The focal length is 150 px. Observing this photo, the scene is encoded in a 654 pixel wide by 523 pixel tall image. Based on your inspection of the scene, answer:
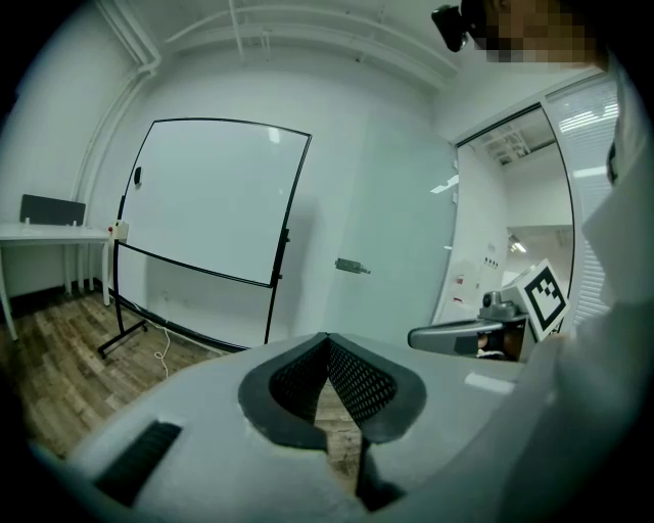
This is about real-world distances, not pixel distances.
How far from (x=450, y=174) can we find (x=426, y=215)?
0.498 metres

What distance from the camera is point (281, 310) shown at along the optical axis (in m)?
1.192

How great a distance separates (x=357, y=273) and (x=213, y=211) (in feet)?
3.002

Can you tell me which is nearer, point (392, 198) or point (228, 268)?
point (228, 268)

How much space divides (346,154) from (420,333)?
55.16 inches

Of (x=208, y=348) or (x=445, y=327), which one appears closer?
(x=445, y=327)

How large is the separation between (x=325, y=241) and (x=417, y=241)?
69.0 cm

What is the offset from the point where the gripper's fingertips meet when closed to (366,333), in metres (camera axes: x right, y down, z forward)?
(0.271, 0.480, 0.924)

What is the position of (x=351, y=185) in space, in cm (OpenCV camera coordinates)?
(19.1, -61.2, 118.5)

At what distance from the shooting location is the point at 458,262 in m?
1.256

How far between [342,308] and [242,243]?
73.3 centimetres

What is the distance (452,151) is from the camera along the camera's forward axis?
997 mm

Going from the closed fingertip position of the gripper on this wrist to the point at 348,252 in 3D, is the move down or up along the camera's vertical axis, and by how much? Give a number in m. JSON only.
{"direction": "up", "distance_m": 0.099}

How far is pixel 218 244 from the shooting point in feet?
2.315

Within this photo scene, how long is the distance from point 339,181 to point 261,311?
1.238 meters

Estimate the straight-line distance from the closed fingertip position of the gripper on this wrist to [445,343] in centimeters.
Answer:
12.1

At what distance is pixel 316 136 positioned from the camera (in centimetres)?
109.6

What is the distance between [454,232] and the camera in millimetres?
1045

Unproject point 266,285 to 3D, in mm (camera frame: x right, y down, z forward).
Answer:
(-328, 137, 784)

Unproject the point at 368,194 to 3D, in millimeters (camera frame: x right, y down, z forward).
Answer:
(272, -438, 970)

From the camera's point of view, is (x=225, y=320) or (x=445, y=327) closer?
(x=445, y=327)

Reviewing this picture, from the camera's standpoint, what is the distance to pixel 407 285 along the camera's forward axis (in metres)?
1.034

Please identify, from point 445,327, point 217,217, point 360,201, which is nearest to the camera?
point 445,327

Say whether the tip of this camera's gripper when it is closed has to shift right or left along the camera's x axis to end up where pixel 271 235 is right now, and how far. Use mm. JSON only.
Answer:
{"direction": "left", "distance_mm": 300}

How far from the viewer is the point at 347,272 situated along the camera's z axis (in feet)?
3.234

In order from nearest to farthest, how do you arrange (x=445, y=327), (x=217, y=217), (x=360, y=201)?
1. (x=445, y=327)
2. (x=217, y=217)
3. (x=360, y=201)

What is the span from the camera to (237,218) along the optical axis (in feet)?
2.345
